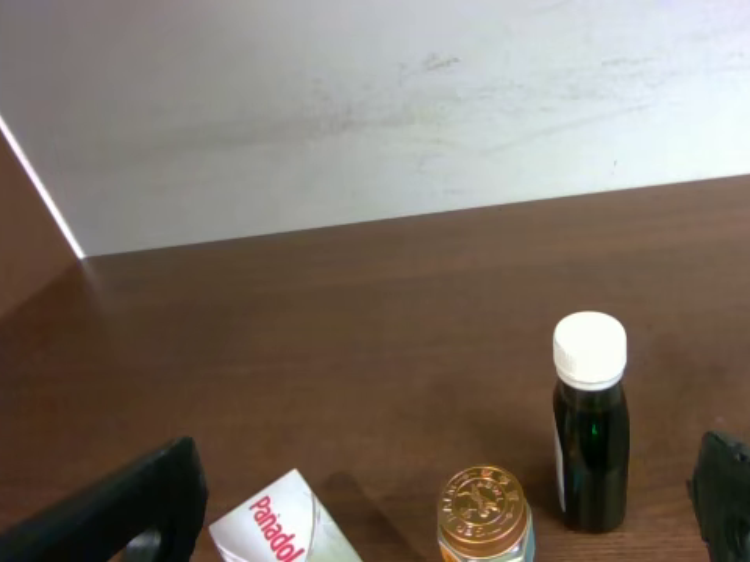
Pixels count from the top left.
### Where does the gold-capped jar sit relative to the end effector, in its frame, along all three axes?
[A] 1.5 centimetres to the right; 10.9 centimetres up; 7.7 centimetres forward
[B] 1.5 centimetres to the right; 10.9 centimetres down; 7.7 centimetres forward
B

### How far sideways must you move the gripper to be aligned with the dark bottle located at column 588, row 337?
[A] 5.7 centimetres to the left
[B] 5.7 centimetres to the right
B

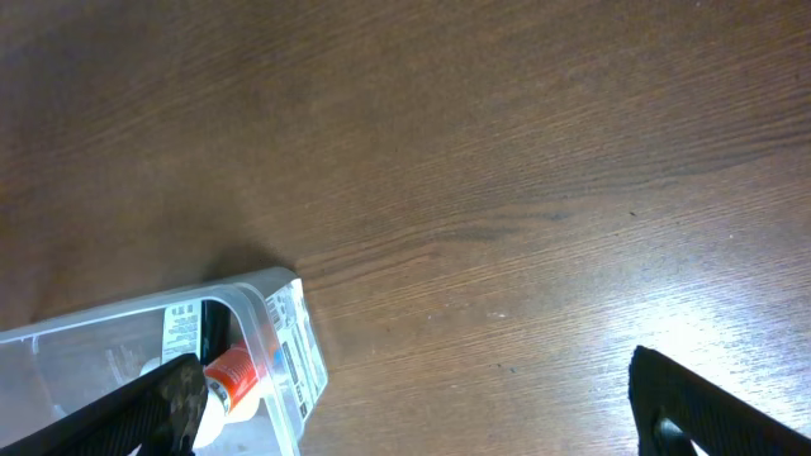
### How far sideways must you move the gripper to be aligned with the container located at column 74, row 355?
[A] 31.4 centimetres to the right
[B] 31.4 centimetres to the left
B

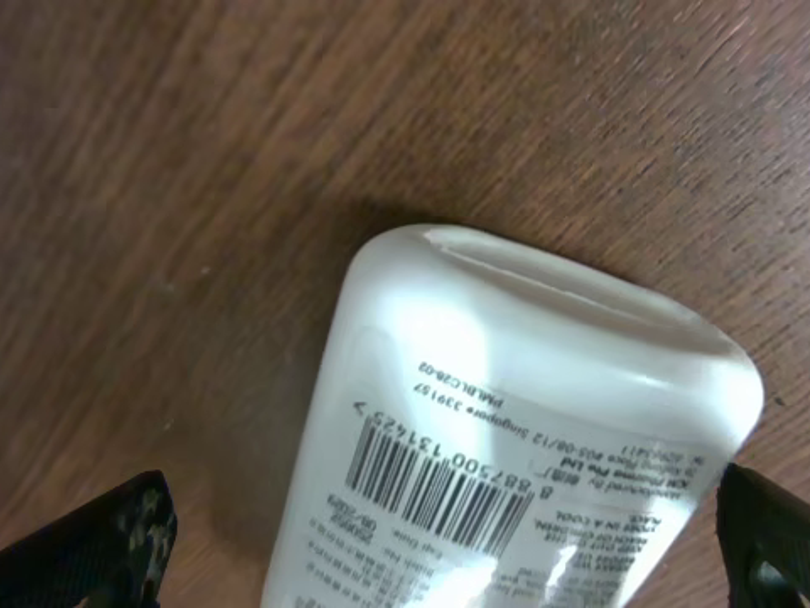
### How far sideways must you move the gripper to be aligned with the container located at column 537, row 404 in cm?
1.5 centimetres to the right

